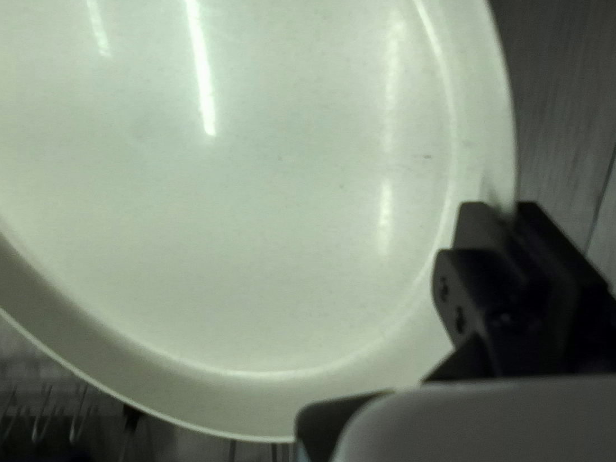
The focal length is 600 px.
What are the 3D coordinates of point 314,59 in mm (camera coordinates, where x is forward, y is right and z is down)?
(165, 2, -46)

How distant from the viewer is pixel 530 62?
35.5 centimetres

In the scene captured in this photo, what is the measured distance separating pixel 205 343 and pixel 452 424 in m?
0.160

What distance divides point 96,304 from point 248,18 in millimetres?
130

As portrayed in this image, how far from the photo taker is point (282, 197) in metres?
0.190

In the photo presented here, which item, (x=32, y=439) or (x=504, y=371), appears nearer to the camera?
(x=504, y=371)

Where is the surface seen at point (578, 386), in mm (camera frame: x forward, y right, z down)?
(85, 37, 21)

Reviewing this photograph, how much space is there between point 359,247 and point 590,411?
0.360 ft

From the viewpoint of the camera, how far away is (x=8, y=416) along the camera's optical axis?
18.88 inches

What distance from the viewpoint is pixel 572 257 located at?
135mm

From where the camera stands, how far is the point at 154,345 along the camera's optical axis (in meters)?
0.235

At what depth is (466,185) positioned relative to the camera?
6.47 inches

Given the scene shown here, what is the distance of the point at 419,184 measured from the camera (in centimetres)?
17.1

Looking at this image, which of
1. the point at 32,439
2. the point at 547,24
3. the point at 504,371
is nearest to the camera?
the point at 504,371

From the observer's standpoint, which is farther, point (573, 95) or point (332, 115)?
point (573, 95)

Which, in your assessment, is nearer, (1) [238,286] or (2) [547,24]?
(1) [238,286]

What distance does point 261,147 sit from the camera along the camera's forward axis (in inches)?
7.24

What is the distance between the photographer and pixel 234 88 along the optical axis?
177 millimetres

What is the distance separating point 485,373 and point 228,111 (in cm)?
10.9

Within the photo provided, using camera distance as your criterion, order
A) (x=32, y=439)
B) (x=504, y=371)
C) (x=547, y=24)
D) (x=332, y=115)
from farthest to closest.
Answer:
1. (x=32, y=439)
2. (x=547, y=24)
3. (x=332, y=115)
4. (x=504, y=371)

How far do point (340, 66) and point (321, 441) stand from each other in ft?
0.332

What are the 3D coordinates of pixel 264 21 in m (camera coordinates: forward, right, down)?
(0.164, -0.012, -0.056)

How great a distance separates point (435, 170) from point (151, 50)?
3.53 inches
